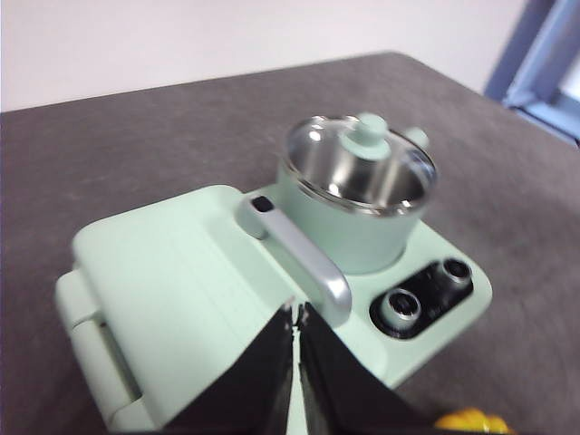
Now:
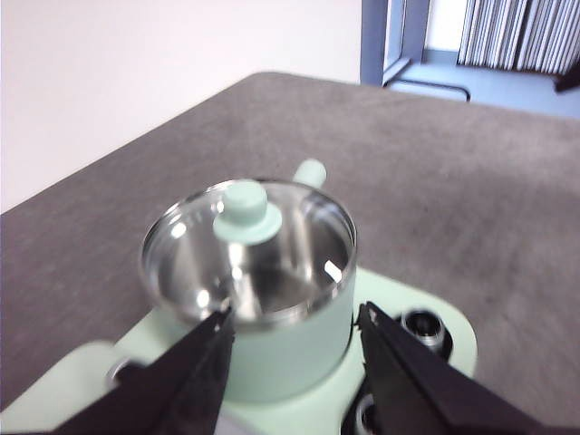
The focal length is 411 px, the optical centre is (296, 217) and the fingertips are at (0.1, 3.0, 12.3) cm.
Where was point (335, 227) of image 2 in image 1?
[421, 178]
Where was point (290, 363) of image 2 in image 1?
[353, 245]
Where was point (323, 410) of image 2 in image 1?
[362, 287]
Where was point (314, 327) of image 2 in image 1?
[378, 228]
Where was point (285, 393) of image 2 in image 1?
[341, 267]
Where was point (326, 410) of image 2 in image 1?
[365, 288]
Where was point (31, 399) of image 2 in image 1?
[182, 201]
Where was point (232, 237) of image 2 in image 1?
[351, 149]
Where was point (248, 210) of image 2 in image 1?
[370, 134]
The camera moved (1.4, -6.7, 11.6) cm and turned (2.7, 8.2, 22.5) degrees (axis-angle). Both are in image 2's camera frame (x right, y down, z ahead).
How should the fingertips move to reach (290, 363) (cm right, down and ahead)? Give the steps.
Same point in image 1: (353, 245)
Lens distortion: small
Without the rotation = (353, 245) rotated by (-2.7, -8.2, -22.5) degrees = (305, 251)
Disparity in y = 251 - 363 = -112 px
Pixels from centre = 251 - 217 = 34 px
Depth = (focal length * move down - pixels from centre * move ahead) / disparity = (411 * (-6.7) - 34 * 11.6) / (-112) = (-2753.7 - 394.4) / (-112) = -3148.1 / (-112) = 28.1 cm
Right of the camera = (x - centre x) * depth / focal length = (290 - 296) * 28.1 / 411 = -0.4 cm
Down from the camera = (y - centre y) * depth / focal length = (363 - 217) * 28.1 / 411 = 10.0 cm
From the fingertips = (right, down, depth) - fingertips = (-0.4, 10.0, 28.1) - (0.1, 3.0, 12.3) = (-0.5, 7.0, 15.8) cm
Would the fingertips close on that exact spot? no
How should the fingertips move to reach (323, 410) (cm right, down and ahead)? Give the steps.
Same point in image 1: (362, 287)
Lens distortion: small
Without the rotation = (362, 287) rotated by (-2.7, -8.2, -22.5) degrees = (330, 286)
Disparity in y = 286 - 410 = -124 px
Pixels from centre = 286 - 217 = 69 px
Depth = (focal length * move down - pixels from centre * move ahead) / disparity = (411 * (-6.7) - 69 * 11.6) / (-124) = (-2753.7 - 800.4) / (-124) = -3554.1 / (-124) = 28.7 cm
Right of the camera ≈ 1.8 cm
Down from the camera ≈ 13.3 cm
From the fingertips = (right, down, depth) - fingertips = (1.8, 13.3, 28.7) - (0.1, 3.0, 12.3) = (1.7, 10.3, 16.4) cm
Would the fingertips close on that exact spot? no
